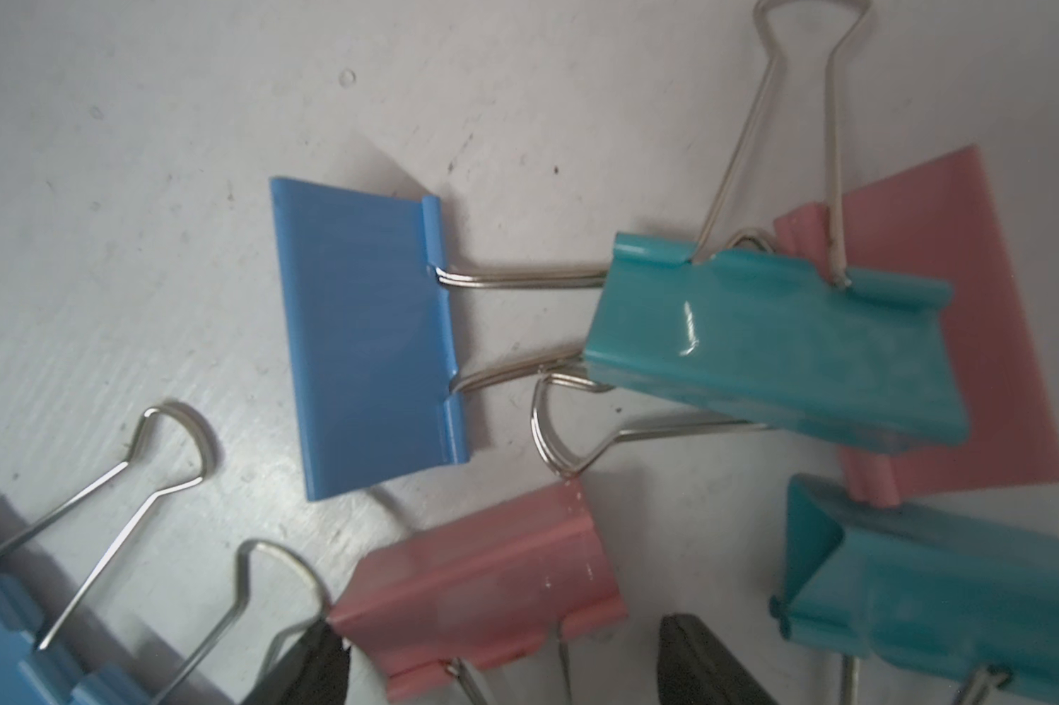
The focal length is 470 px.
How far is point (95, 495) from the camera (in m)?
0.107
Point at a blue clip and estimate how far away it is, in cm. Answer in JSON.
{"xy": [368, 333], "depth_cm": 8.6}
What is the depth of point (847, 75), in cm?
9.1
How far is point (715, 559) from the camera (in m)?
0.093
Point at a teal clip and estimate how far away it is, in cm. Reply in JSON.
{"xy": [935, 604], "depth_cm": 7.8}
